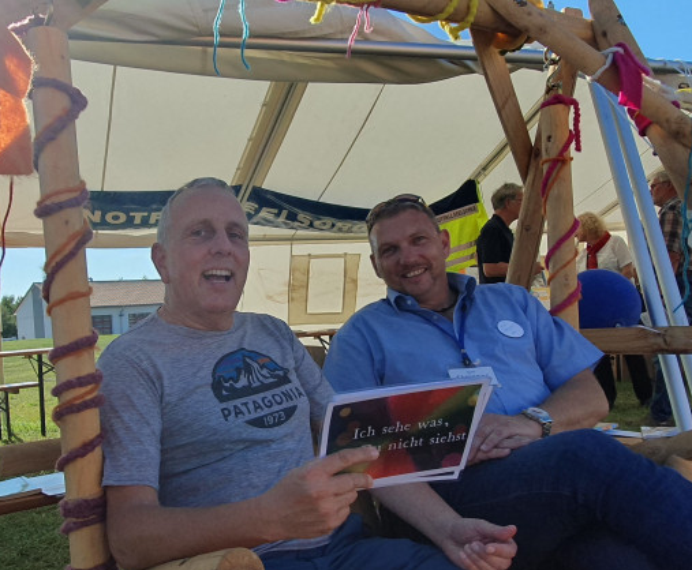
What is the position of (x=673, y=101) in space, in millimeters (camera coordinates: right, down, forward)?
(1149, -644, 2520)

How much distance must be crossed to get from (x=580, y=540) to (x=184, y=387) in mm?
933

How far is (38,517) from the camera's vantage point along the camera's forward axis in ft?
13.4

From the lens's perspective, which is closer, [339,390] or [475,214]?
[339,390]

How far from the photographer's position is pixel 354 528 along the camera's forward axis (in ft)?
5.56

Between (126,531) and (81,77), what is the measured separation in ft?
13.8

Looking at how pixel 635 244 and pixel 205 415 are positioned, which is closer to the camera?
pixel 205 415

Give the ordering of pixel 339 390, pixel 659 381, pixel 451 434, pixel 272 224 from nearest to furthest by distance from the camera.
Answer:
pixel 451 434 < pixel 339 390 < pixel 659 381 < pixel 272 224

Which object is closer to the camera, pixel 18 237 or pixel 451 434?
pixel 451 434

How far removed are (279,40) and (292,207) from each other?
3.03 m

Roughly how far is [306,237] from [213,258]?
6535 mm

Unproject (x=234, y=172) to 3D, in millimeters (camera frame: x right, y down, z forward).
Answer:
(-971, -976, 6255)

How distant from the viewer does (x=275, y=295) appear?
8617 mm

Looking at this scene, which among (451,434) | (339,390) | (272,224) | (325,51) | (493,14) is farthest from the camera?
(272,224)

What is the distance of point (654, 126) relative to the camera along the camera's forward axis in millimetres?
2360

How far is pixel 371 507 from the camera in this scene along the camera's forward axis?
195 cm

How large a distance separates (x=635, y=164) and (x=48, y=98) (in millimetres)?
1994

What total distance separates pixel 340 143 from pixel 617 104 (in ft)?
12.8

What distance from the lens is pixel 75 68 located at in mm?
4706

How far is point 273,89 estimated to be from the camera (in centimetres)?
520

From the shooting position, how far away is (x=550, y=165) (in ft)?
8.65

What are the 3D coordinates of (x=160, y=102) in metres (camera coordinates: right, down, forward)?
(-1.34, -1.32, 5.22)

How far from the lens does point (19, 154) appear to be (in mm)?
1327
